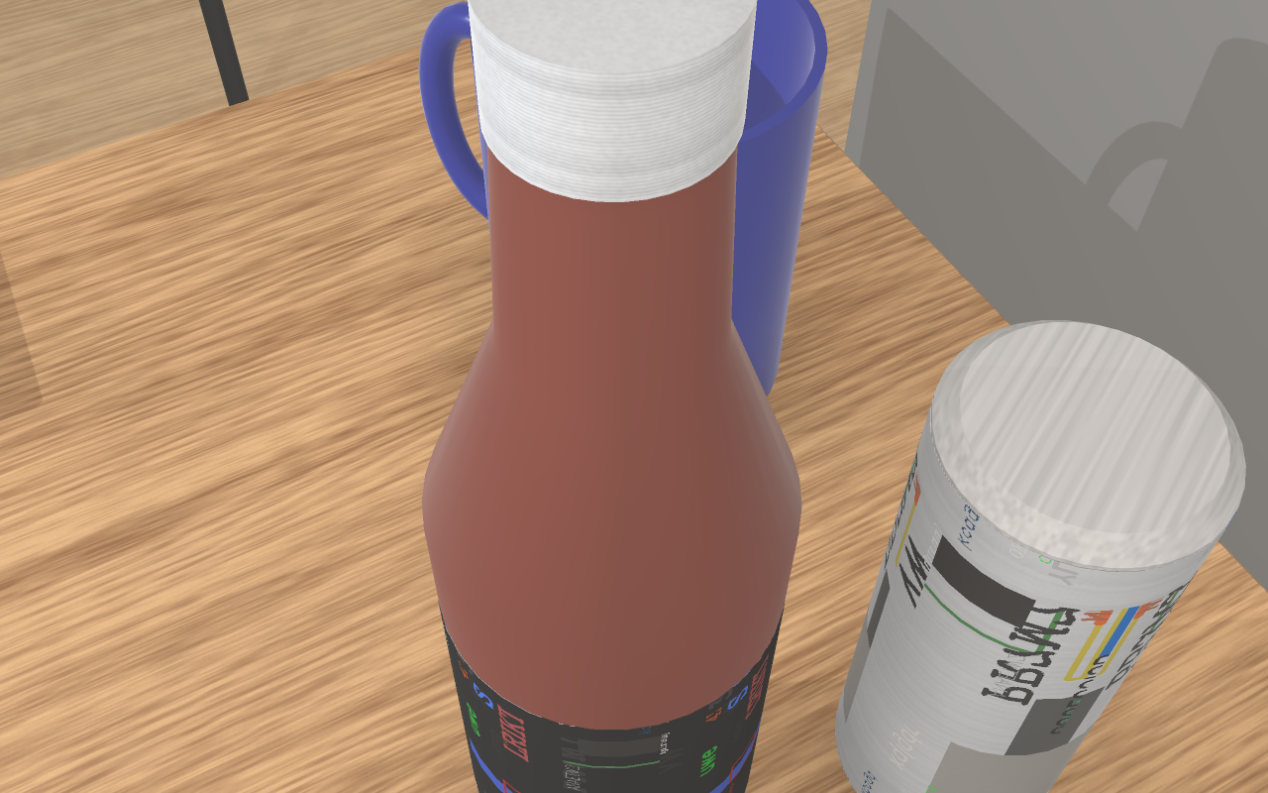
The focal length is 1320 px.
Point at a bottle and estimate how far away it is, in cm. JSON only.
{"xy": [611, 414], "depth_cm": 16.7}
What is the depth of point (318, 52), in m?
1.922
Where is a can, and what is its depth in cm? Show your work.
Pixel: (1032, 556)
Edge pixels: (891, 531), (1166, 616)
Apparent size = sqrt((1166 - 891)^2 + (616 - 531)^2) = 288 px
Actual size ≈ 5.1 cm
Depth = focal length * actual size / apparent size = 1320 * 5.1 / 288 = 23.4 cm
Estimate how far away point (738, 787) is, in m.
0.262
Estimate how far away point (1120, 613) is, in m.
0.222
